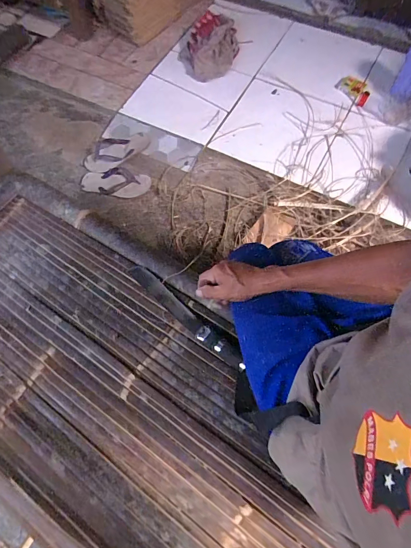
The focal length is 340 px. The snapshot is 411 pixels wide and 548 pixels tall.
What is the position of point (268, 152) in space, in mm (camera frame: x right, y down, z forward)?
(224, -436, 1205)

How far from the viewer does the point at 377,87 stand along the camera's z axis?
4.071 feet

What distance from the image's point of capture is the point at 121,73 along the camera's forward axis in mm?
1393

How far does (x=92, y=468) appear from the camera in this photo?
1.949 ft

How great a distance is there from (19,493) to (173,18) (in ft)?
5.89

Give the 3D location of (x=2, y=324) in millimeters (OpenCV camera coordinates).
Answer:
(-429, 107, 712)

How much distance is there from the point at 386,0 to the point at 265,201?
1050 mm

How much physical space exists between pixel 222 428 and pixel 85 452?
24.9 cm

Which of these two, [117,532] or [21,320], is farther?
[21,320]

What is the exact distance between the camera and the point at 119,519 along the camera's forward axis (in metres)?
0.56

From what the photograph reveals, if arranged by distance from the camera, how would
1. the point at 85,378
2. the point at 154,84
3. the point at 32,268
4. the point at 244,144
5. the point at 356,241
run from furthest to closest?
the point at 154,84 → the point at 244,144 → the point at 356,241 → the point at 32,268 → the point at 85,378

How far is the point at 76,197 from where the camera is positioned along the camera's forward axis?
3.958 ft

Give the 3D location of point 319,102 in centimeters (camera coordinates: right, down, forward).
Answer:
(42.8, -64.2, 125.9)

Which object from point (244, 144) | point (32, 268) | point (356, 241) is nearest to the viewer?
point (32, 268)

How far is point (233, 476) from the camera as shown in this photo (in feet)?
1.91

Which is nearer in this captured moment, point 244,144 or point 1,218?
point 1,218

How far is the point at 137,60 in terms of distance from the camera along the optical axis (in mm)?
1439

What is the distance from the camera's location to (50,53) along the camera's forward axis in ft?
4.79

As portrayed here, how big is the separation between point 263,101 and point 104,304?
1022mm

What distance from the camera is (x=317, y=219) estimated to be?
1091 millimetres

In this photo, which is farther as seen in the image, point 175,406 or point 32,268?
point 32,268

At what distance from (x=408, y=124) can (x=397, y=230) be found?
1.361 feet

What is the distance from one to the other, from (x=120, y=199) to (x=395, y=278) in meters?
0.97
